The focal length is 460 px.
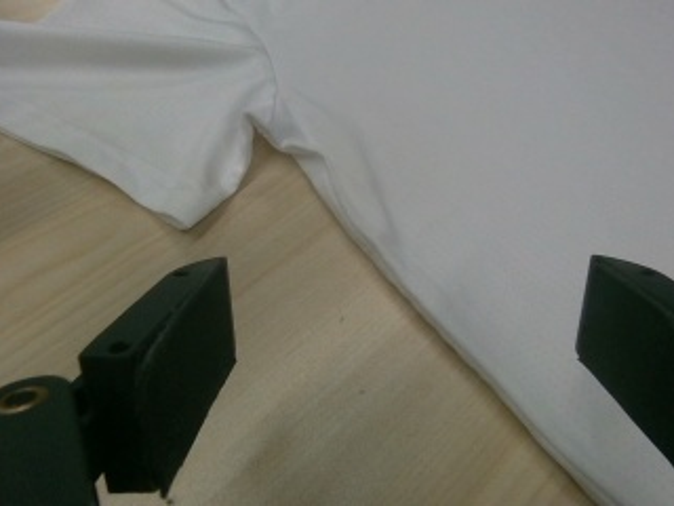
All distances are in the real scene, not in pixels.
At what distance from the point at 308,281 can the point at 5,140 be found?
0.149 metres

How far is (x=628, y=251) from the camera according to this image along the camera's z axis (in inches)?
6.58

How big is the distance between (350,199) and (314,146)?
0.105 feet

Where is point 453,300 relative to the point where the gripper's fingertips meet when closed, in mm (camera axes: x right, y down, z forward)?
(25, 9, 42)

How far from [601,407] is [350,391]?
0.076m

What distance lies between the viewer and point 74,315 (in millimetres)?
154

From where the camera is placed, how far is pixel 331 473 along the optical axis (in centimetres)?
12.6

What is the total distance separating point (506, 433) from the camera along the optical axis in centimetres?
13.2

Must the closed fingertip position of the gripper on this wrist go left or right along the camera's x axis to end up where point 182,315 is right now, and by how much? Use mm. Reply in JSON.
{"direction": "left", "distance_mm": 41}

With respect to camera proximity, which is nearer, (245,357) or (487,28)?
(245,357)

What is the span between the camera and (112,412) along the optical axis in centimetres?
6.5

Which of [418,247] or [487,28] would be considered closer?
[418,247]

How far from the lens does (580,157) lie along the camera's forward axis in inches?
7.73

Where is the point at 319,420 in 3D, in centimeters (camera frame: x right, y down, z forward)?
(-0.5, 4.9, 13.4)

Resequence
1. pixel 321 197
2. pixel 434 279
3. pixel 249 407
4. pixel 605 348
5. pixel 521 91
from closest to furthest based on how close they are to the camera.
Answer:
pixel 605 348 < pixel 249 407 < pixel 434 279 < pixel 321 197 < pixel 521 91

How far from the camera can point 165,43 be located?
0.774 ft

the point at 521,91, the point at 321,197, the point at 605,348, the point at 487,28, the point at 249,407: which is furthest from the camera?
the point at 487,28

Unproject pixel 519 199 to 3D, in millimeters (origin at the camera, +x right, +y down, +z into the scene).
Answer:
(74, -22, 182)

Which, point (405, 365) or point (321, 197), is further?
point (321, 197)

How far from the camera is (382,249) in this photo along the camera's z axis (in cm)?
16.7

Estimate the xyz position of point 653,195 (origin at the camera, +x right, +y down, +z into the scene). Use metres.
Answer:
(0.133, -0.024, 0.184)

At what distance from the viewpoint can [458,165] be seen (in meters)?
0.193

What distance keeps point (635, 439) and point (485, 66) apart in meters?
0.184

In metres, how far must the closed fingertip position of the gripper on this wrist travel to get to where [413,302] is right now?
0.045

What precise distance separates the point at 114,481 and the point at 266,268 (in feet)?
0.330

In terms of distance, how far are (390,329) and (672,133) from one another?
0.561ft

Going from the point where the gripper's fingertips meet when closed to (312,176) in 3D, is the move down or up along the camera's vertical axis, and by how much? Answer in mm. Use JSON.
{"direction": "up", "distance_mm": 39}
